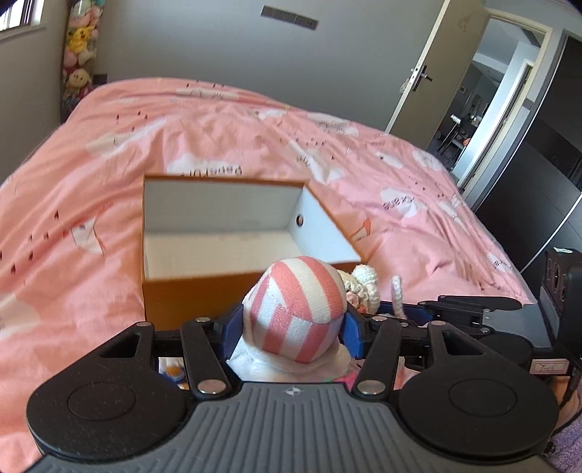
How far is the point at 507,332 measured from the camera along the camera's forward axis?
0.15 meters

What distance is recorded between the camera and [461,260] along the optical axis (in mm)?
474

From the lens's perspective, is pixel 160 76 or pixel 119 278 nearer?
pixel 119 278

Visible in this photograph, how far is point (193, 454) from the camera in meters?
0.04

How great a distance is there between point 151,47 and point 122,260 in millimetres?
1872

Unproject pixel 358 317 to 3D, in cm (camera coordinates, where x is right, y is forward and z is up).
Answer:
(3.0, 11.6, -3.3)

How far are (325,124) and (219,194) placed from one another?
87.8 cm

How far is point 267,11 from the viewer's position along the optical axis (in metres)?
1.41

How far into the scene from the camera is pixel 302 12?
145.3cm

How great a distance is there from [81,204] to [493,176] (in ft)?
8.33

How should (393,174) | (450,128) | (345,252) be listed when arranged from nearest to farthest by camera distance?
(345,252)
(393,174)
(450,128)

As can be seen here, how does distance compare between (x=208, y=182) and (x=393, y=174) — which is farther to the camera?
(x=393, y=174)

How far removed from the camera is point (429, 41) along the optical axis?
148.0 cm

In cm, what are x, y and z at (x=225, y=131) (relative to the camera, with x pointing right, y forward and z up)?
(-17.1, 64.3, 28.8)

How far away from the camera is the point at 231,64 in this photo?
1.63m

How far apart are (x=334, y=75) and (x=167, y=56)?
1264mm

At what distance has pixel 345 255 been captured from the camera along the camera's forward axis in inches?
16.50

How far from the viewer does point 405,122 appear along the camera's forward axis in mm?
2042

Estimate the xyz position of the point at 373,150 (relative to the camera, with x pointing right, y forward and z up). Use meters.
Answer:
(0.361, 1.115, 0.410)

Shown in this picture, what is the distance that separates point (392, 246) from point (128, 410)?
0.48m

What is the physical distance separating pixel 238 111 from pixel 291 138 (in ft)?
0.85

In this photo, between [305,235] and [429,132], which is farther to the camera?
[429,132]

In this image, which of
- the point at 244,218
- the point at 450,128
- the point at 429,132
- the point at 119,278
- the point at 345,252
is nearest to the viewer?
the point at 119,278
